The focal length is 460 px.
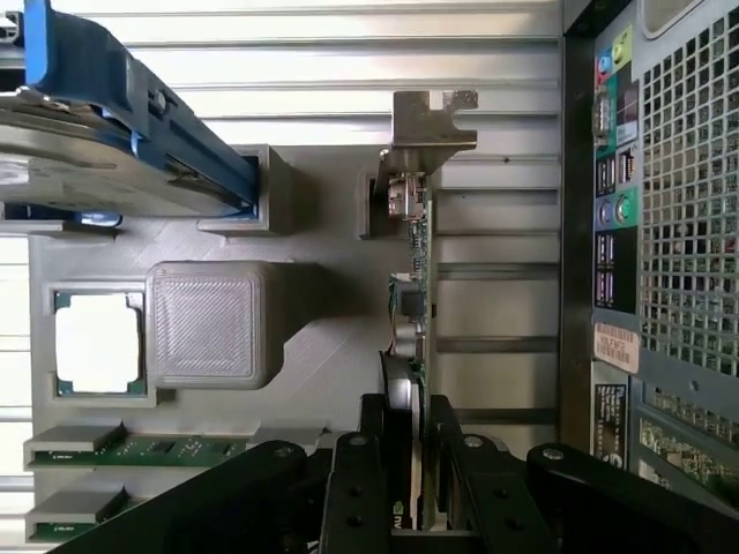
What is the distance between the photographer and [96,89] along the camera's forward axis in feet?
0.29

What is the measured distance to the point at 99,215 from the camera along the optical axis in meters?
0.23

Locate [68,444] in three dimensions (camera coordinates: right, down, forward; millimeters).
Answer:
(-148, 80, 222)

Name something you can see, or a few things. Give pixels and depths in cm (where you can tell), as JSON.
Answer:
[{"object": "gpu", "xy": [410, 287]}, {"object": "grey parts tray", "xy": [312, 335], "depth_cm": 24.2}]

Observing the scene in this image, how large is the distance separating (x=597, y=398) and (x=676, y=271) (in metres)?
0.09

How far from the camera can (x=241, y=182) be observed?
18.4cm

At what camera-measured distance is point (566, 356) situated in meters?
0.23

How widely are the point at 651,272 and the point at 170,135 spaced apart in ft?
0.58

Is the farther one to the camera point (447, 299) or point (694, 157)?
point (447, 299)

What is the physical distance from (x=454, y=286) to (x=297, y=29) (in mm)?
163

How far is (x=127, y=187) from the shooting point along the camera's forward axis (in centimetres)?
16.1

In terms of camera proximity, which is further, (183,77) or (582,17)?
(183,77)

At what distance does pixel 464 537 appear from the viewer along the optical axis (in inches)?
3.02

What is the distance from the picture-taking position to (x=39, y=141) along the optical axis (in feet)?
0.36

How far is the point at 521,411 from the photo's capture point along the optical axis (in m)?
0.25

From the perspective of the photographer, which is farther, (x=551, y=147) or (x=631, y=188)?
(x=551, y=147)

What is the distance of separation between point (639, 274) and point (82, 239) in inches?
10.69

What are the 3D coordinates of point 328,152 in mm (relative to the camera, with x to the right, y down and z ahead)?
(-21, -68, 240)
